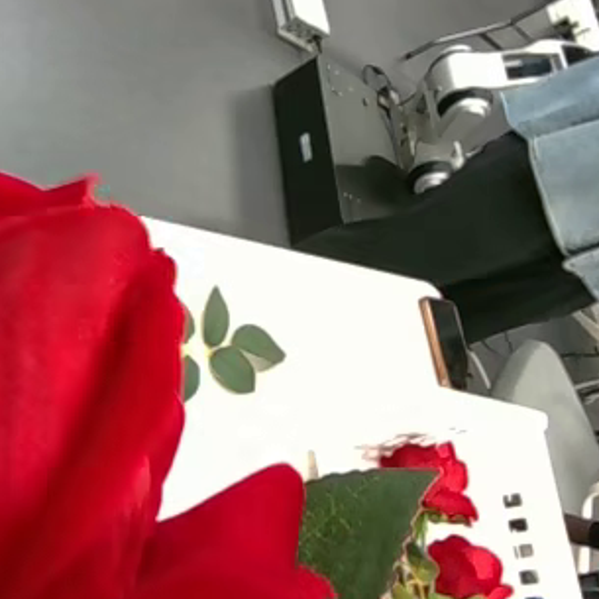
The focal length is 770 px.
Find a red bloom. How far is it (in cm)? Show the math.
Pixel: (454, 507)
Edge pixels: (406, 444), (477, 515)
Size in the image = sqrt((477 - 406)^2 + (515 - 444)^2) = 100 px
True size: about 9.2 cm
Depth = focal length * true size / size in the image = 770 * 9.2 / 100 = 70.8 cm
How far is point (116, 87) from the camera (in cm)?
184.0
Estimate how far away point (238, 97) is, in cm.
224.2
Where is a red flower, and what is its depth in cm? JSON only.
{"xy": [462, 568], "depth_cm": 69.1}
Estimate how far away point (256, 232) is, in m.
2.070
